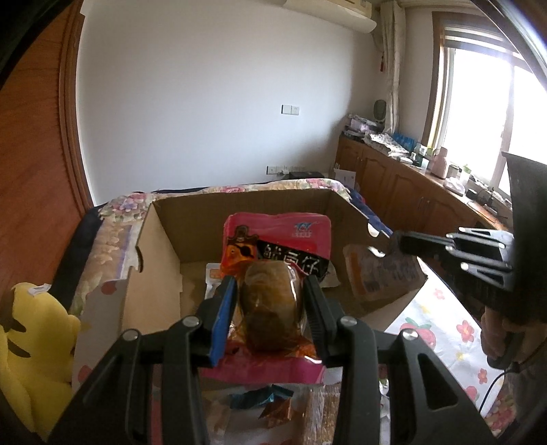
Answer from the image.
> How much extra distance from the camera does the wooden cabinet @ (410,192) have compared with the spot at pixel (254,216)? Answer in a sentence.
The extra depth of the wooden cabinet @ (410,192) over the spot at pixel (254,216) is 115.0cm.
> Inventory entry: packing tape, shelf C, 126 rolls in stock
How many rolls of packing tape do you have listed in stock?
There are 126 rolls of packing tape in stock.
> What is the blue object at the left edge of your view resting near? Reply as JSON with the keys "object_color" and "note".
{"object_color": "yellow", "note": "The object at the left edge is yellow, not blue; it is beside the cloth-covered surface."}
> distance camera the spot at pixel (283,311)
Answer in a sentence.
The distance between the lens and the spot at pixel (283,311) is 9.5cm.
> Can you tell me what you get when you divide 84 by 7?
84 divided by 7 is 12.
> Compute the depth of the spot at pixel (359,108) in camera coordinates. Answer in a sentence.
The camera's distance to the spot at pixel (359,108) comes out to 183.0cm.
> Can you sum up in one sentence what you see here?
An open cardboard box with packaged items stands on a flower-patterned cloth in a room with wooden cabinets and a bright window, with my gripper in front of it and another robot arm at the right.
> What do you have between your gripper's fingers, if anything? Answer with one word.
Packet
> Relative to the camera, is the open cardboard box @ (161,246) nearer than the point @ (274,253)?
no
